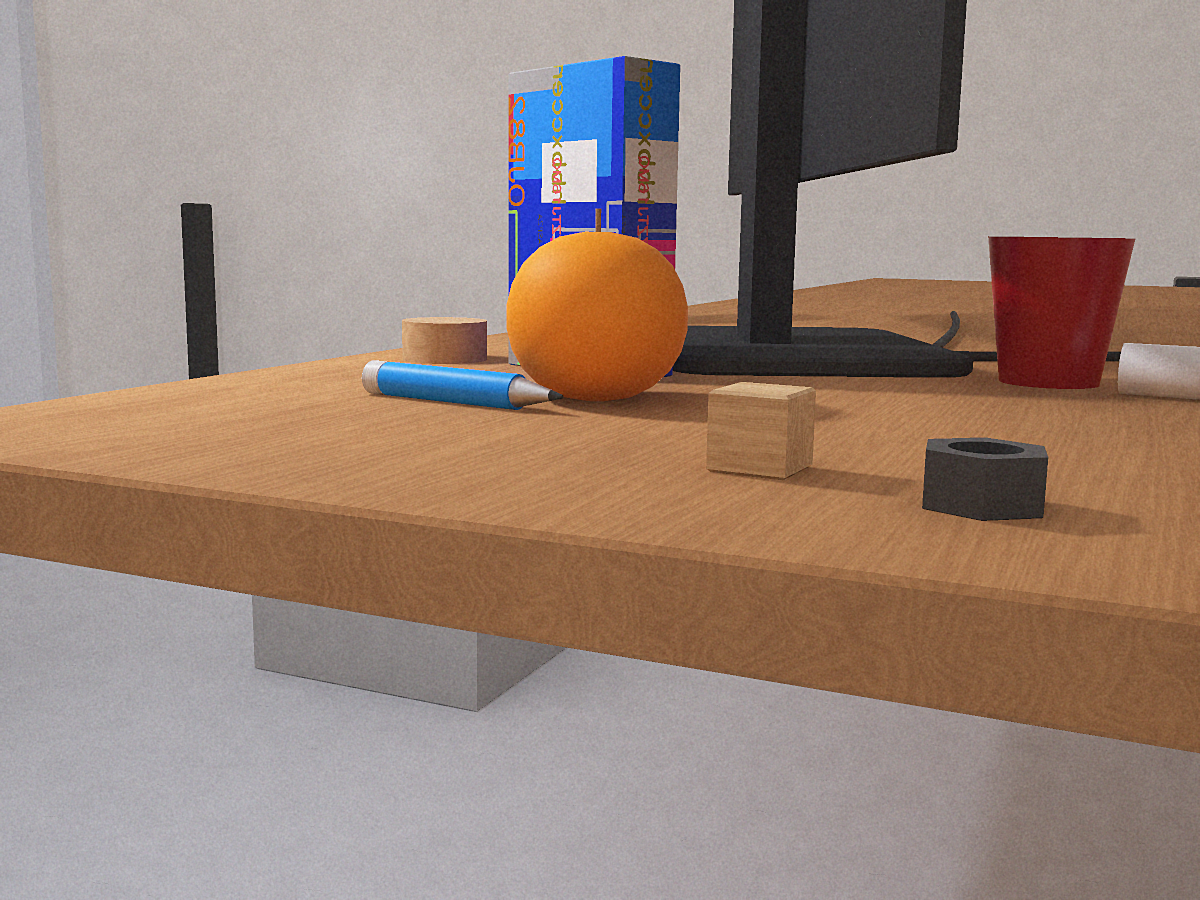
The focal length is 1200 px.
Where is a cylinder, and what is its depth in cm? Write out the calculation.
Location: (444, 340)
Edges: (402, 340), (486, 340)
Span in the image = 486 - 402 = 84 px
True span ≈ 4.8 cm
Distance from the camera = focal length · true span / span in the image = 1200 · 4.8 / 84 = 68.6 cm
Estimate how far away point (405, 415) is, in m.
0.491
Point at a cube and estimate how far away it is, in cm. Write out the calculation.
Location: (760, 430)
Edges: (707, 428), (813, 433)
Span in the image = √((813 - 707)² + (433 - 428)²) = 106 px
True span ≈ 3.5 cm
Distance from the camera = focal length · true span / span in the image = 1200 · 3.5 / 106 = 39.6 cm
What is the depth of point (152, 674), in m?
1.916
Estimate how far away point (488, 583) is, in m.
0.313
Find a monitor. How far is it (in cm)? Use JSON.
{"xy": [818, 125], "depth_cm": 65.9}
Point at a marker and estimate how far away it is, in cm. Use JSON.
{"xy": [454, 385], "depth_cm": 51.8}
